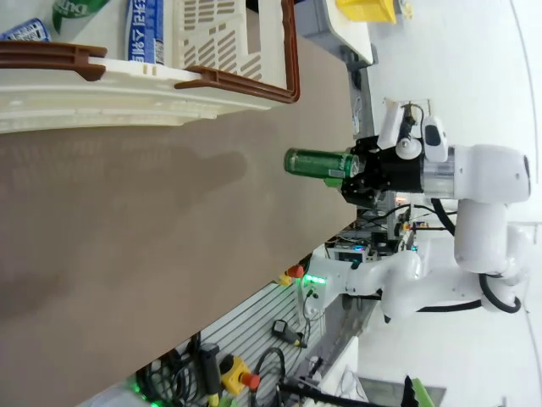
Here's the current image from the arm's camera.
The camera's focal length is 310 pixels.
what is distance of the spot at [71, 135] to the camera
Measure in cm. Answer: Estimated at 22.0 centimeters.
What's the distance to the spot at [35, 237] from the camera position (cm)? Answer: That's 19.7 centimeters.
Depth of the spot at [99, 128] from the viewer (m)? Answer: 0.243 meters or so.
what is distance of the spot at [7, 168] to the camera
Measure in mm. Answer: Somewhere near 171 millimeters.
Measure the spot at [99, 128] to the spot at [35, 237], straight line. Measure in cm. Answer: Close to 11.3 centimeters.
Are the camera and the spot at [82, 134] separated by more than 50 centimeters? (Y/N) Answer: N
